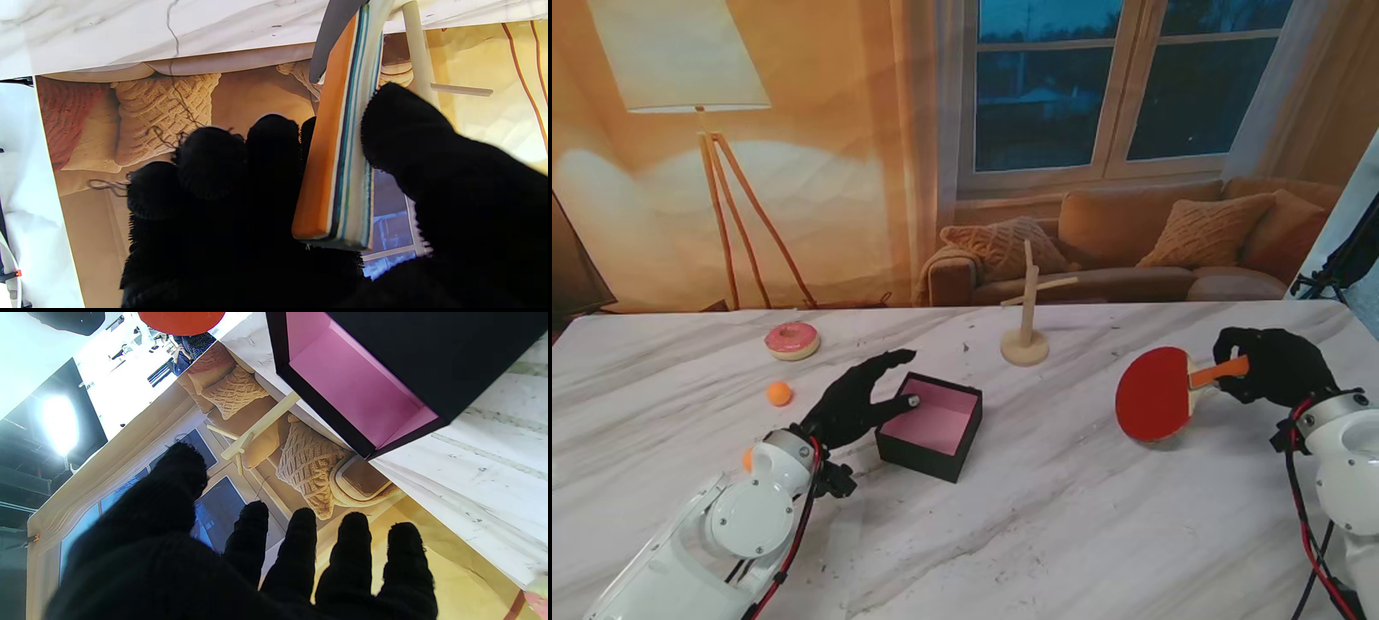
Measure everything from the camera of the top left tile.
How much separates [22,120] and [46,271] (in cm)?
50.4

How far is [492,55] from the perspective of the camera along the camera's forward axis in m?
0.589

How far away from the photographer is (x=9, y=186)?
760 mm

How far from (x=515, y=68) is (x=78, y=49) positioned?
3.071ft

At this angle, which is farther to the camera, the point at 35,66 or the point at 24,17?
the point at 35,66

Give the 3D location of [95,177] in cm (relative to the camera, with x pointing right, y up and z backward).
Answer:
(-37.8, -5.0, -49.7)

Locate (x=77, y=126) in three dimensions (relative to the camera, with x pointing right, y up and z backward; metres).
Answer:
(-0.405, 0.057, -0.483)

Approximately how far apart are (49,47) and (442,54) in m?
0.771

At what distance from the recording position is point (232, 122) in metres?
0.543

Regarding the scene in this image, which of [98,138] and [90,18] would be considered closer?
[90,18]

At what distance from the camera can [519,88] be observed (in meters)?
0.592

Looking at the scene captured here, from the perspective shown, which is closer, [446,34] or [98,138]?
[98,138]

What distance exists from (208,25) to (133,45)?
112 millimetres

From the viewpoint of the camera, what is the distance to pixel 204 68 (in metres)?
0.521

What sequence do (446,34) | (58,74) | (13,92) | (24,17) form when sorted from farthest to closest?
(13,92), (446,34), (58,74), (24,17)

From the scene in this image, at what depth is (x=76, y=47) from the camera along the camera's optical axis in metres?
0.307

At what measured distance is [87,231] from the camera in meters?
0.481

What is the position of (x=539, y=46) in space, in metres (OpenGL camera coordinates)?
(0.710, 0.285, -0.602)

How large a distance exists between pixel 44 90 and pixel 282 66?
1.594 ft

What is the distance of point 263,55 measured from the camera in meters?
0.513

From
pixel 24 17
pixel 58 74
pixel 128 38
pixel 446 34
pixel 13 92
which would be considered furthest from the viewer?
pixel 13 92

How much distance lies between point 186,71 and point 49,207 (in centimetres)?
70.3

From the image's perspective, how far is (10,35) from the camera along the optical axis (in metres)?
0.257
